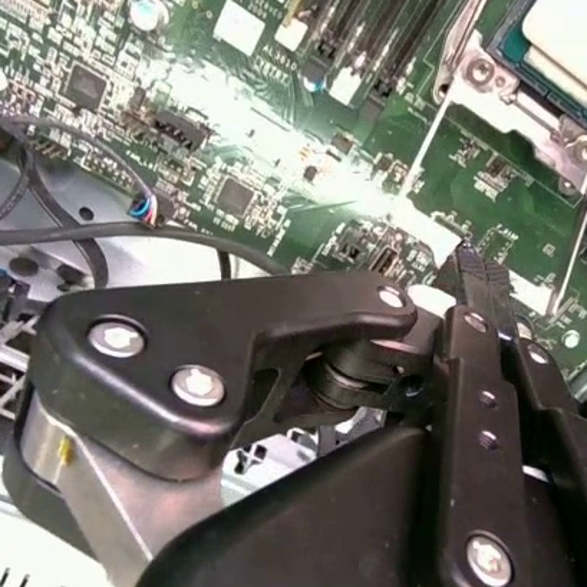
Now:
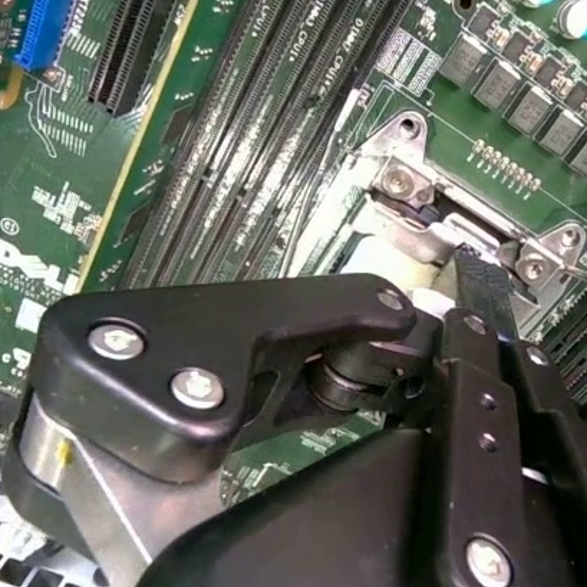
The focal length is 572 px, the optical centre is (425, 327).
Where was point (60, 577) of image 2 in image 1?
hidden
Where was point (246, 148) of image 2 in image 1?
out of view
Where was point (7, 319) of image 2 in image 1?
[207, 26]
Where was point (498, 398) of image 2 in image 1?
on the gripper
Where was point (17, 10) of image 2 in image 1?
out of view
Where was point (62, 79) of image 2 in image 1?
out of view
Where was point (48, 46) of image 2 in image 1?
out of view
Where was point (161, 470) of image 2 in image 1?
on the gripper
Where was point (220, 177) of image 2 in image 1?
out of view
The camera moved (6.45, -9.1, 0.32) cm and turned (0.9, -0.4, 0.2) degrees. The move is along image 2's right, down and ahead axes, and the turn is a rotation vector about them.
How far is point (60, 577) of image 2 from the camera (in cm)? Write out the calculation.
Same point in image 1: hidden, so can't triangulate
Depth ≈ 25.5 cm
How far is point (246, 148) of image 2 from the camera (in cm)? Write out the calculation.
Same point in image 1: out of view, so can't triangulate
Depth ≈ 15.1 cm
